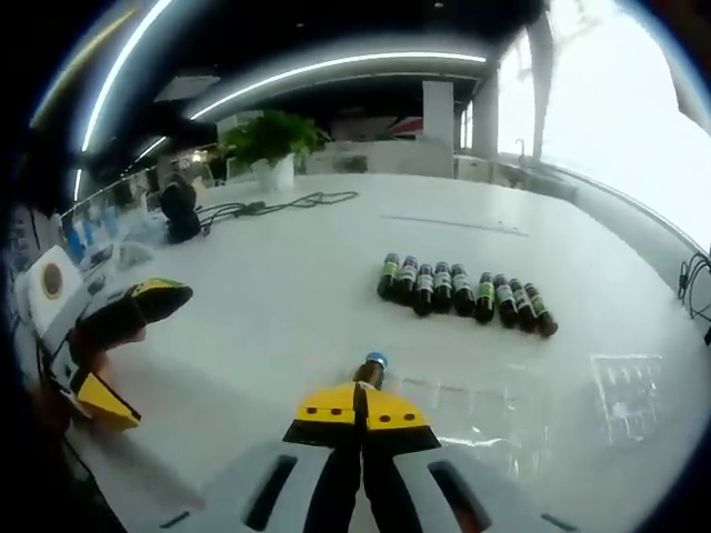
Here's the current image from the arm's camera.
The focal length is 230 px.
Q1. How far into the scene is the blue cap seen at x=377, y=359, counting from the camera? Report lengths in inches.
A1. approx. 5.7 inches

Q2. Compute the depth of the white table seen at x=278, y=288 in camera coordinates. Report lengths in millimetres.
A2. approx. 252 millimetres

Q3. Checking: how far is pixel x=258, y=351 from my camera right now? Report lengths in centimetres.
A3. approx. 17.2 centimetres

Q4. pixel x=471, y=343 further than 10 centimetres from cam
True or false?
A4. true

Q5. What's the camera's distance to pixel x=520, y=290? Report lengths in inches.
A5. approx. 8.0 inches

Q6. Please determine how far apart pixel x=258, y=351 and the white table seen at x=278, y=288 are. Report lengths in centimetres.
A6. approx. 9.4 centimetres

